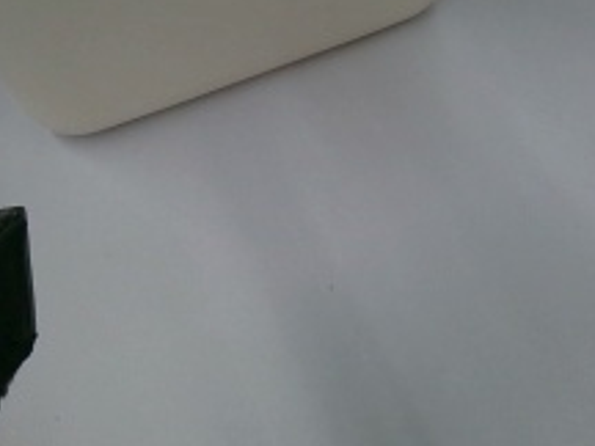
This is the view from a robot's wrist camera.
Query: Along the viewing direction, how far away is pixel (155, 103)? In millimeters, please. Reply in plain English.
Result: Around 297 millimetres.
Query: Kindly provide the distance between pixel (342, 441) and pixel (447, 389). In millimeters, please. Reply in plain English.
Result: roughly 47 millimetres
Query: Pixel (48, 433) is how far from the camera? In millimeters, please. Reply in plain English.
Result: 240 millimetres, roughly.
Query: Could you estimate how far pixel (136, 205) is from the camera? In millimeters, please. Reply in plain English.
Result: Roughly 289 millimetres from the viewpoint.
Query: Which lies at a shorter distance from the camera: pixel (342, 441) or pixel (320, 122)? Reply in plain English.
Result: The nearer one is pixel (342, 441).
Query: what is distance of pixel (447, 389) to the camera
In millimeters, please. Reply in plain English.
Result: 249 millimetres.
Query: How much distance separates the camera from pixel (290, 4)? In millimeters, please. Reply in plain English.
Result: 277 millimetres, roughly.
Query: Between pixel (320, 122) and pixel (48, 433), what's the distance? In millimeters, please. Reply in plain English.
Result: My estimate is 191 millimetres.
